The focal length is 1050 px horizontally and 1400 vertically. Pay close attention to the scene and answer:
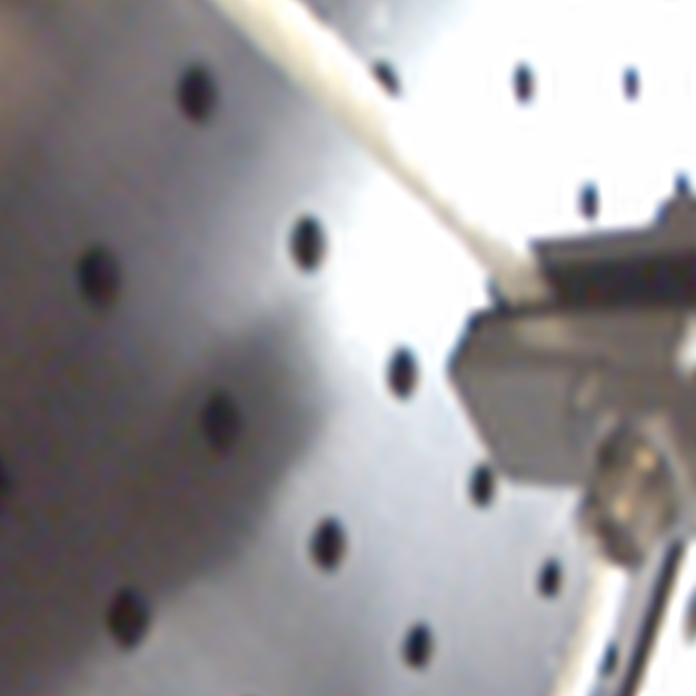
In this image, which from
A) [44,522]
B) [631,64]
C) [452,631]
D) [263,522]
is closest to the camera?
[44,522]

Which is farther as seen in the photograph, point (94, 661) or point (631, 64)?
point (631, 64)

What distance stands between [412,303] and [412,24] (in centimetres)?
3.4

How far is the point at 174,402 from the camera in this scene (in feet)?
0.456

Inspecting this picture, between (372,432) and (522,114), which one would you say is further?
(522,114)

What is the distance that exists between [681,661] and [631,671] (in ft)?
0.041

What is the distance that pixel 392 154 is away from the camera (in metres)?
0.125

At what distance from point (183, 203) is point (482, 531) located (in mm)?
70

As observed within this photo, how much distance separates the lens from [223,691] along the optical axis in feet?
0.475

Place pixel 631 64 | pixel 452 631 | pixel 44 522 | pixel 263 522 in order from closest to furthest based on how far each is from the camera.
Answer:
pixel 44 522
pixel 263 522
pixel 452 631
pixel 631 64

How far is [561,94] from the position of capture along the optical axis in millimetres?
189

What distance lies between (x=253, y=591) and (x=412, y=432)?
1.35 inches

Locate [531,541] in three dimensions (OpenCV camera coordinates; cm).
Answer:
(3.3, 2.6, 18.6)

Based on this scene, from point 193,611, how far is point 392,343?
45mm

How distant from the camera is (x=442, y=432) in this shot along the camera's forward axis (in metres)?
0.171

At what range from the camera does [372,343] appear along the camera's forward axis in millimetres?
161

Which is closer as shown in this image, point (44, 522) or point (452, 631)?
point (44, 522)

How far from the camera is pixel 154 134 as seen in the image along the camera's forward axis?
13.6cm

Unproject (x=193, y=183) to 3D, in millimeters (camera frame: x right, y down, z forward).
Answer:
(-21, -17, 140)

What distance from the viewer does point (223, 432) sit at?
149 millimetres

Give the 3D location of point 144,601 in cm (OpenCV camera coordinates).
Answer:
(-2.7, 2.6, 13.7)

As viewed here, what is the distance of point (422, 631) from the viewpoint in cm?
17.2

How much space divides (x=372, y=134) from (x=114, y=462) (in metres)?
0.046
